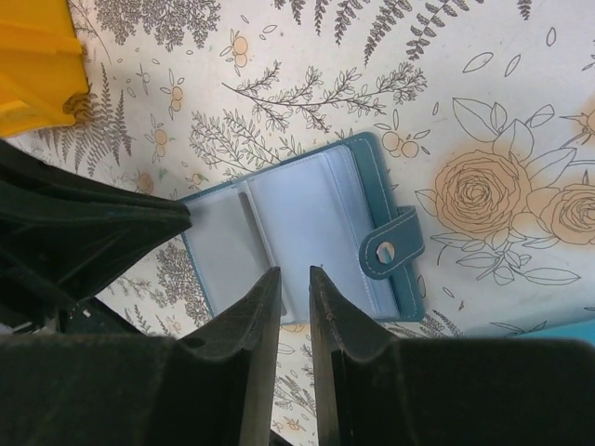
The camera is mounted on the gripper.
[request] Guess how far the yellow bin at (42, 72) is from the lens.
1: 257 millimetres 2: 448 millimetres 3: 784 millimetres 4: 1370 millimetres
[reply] 1
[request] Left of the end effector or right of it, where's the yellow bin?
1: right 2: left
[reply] 2
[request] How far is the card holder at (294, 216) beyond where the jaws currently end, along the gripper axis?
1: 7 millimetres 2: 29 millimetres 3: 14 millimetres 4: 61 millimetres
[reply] 4
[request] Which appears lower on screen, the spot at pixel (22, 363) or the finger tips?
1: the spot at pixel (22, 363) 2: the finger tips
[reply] 1
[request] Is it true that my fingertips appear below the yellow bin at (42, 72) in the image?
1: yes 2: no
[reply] 1
